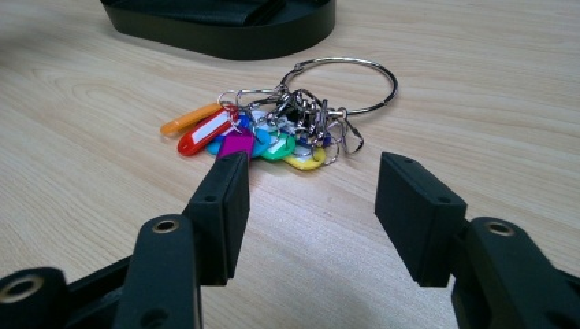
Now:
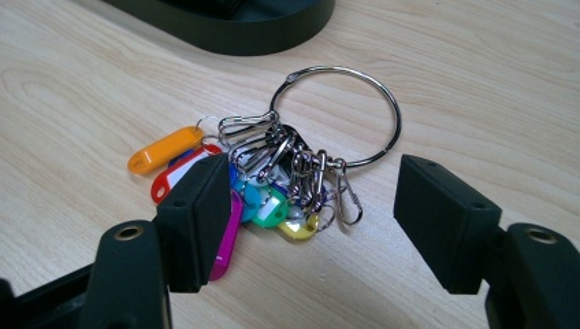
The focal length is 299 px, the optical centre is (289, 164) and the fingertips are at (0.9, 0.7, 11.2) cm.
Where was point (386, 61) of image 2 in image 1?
[383, 51]
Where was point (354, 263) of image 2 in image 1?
[360, 187]
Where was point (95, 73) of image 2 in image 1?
[141, 80]
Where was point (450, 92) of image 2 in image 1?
[443, 66]
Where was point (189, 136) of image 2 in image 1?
[211, 108]
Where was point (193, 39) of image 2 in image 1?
[218, 52]
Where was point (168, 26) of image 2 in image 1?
[200, 46]
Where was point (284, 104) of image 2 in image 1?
[293, 85]
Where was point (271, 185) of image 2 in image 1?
[280, 130]
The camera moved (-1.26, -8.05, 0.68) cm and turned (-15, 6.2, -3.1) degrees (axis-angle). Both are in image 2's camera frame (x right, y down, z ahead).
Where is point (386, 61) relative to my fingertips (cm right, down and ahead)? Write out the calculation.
In image 1: (383, 51)
Lens distortion: small
With the camera's turn undone = (383, 51) rotated by (15, -6.2, 3.1) degrees = (368, -40)
Shift in y = -40 - 61 = -101 px
Pixels from centre = -40 - 164 = -204 px
Depth = (focal length * move down - pixels from centre * move ahead) / shift = (299 * (-8.05) - (-204) * 0.68) / (-101) = (-2406.95 - (-138.72)) / (-101) = -2268.23 / (-101) = 22.5 cm
Right of the camera = (x - centre x) * depth / focal length = (386 - 289) * 22.5 / 299 = 7.3 cm
Down from the camera = (y - centre y) * depth / focal length = (61 - 164) * 22.5 / 299 = -7.8 cm
Offset = (right, down, depth) - fingertips = (7.3, -7.8, 22.5) - (0.9, 0.7, 11.2) = (6.4, -8.5, 11.3) cm
Between the fingers? no
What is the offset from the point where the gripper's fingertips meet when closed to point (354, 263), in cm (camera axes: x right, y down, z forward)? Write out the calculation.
In image 1: (360, 187)
Lens distortion: small
With the camera's turn undone = (360, 187) rotated by (15, -6.2, 3.1) degrees = (328, 111)
Shift in y = 111 - 263 = -152 px
Pixels from centre = 111 - 164 = -53 px
Depth = (focal length * move down - pixels from centre * move ahead) / shift = (299 * (-8.05) - (-53) * 0.68) / (-152) = (-2406.95 - (-36.04)) / (-152) = -2370.91 / (-152) = 15.6 cm
Right of the camera = (x - centre x) * depth / focal length = (354 - 289) * 15.6 / 299 = 3.4 cm
Down from the camera = (y - centre y) * depth / focal length = (263 - 164) * 15.6 / 299 = 5.2 cm
Offset = (right, down, depth) - fingertips = (3.4, 5.2, 15.6) - (0.9, 0.7, 11.2) = (2.5, 4.5, 4.4) cm
Between the fingers? no
